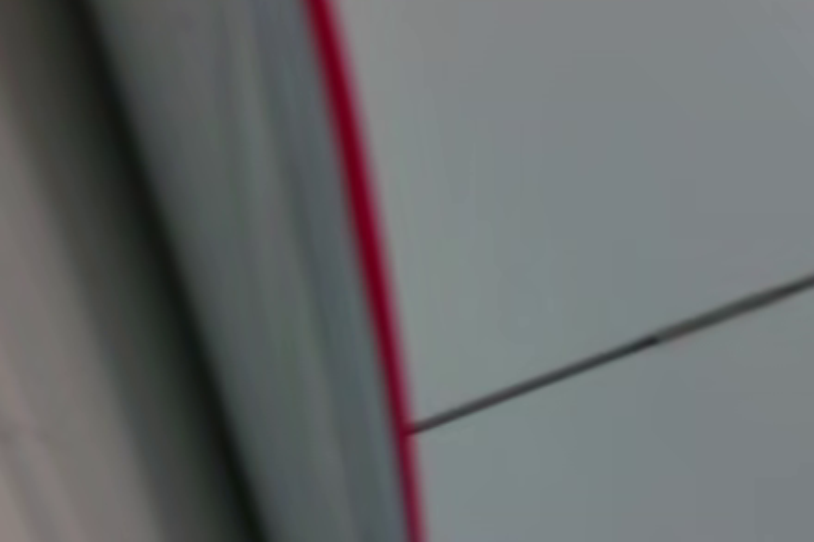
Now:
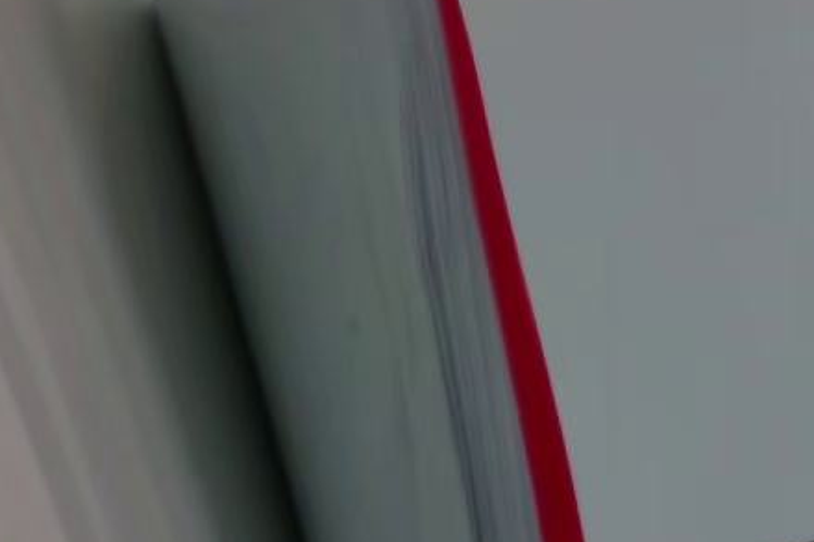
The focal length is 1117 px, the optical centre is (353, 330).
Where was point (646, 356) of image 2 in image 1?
[557, 128]
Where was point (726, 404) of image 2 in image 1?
[636, 174]
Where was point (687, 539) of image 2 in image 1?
[601, 311]
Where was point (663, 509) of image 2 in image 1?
[577, 283]
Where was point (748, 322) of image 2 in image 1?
[657, 89]
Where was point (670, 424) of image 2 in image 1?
[582, 197]
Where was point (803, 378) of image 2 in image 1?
[713, 144]
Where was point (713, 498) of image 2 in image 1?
[625, 270]
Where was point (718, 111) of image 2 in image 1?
out of view
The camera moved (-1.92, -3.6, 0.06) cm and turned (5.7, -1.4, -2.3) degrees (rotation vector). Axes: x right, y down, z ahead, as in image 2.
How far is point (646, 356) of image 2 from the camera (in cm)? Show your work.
In image 1: (557, 128)
Lens distortion: small
Without the rotation = (557, 128) rotated by (-5.7, 1.4, 2.3) degrees = (588, 249)
Parallax in y = 249 - 356 = -107 px
Pixels from centre = 249 - 330 = -81 px
Depth = (focal length * move down - pixels from centre * move ahead) / parallax = (1117 * (-3.6) - (-81) * 0.06) / (-107) = (-4021.2 - (-4.86)) / (-107) = -4016.34 / (-107) = 37.5 cm
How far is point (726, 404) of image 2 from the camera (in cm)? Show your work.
In image 1: (636, 174)
Lens distortion: small
Without the rotation = (636, 174) rotated by (-5.7, 1.4, 2.3) degrees = (667, 297)
Parallax in y = 297 - 404 = -107 px
Pixels from centre = 297 - 330 = -33 px
Depth = (focal length * move down - pixels from centre * move ahead) / parallax = (1117 * (-3.6) - (-33) * 0.06) / (-107) = (-4021.2 - (-1.98)) / (-107) = -4019.22 / (-107) = 37.6 cm
